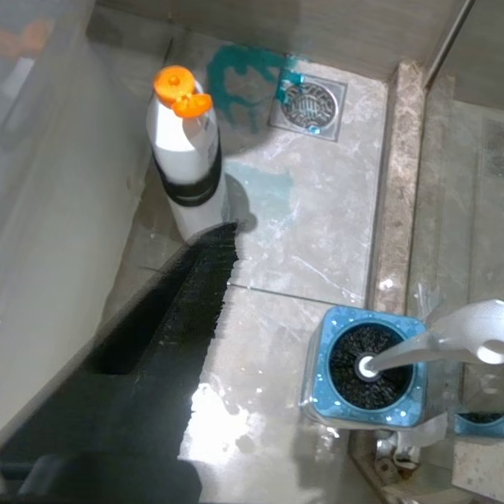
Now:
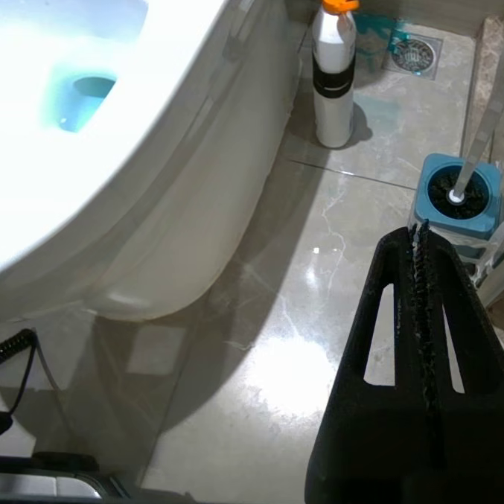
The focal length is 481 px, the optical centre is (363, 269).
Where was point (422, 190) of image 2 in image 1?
[321, 368]
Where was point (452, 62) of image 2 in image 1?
[359, 116]
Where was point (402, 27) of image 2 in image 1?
[294, 66]
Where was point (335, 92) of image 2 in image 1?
[193, 201]
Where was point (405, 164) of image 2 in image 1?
[301, 264]
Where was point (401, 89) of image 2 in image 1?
[294, 156]
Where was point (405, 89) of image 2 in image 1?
[299, 156]
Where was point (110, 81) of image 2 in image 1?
out of view
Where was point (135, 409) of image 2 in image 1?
out of view
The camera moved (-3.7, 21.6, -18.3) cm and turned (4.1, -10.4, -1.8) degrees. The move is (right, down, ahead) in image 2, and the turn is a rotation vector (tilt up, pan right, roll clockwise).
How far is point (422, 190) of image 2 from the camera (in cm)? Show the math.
Same point in image 1: (321, 368)
Lens distortion: small
With the camera's turn undone = (321, 368) rotated by (-4.1, 10.4, 1.8) degrees = (405, 405)
Parallax in y = 405 - 190 = 215 px
Pixels from centre = 405 - 269 = 136 px
Depth = (focal length · move down - pixels from centre · move ahead) / parallax = (481 · 21.6 - 136 · (-18.3)) / 215 = (10389.6 - (-2488.8)) / 215 = 12878.4 / 215 = 59.9 cm
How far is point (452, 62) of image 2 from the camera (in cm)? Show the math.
Same point in image 1: (359, 116)
Lens distortion: small
With the camera's turn undone = (359, 116) rotated by (-4.1, 10.4, 1.8) degrees = (451, 152)
Parallax in y = 152 - 62 = 90 px
Pixels from centre = 152 - 269 = -117 px
Depth = (focal length · move down - pixels from centre · move ahead) / parallax = (481 · 21.6 - (-117) · (-18.3)) / 90 = (10389.6 - 2141.1) / 90 = 8248.5 / 90 = 91.7 cm
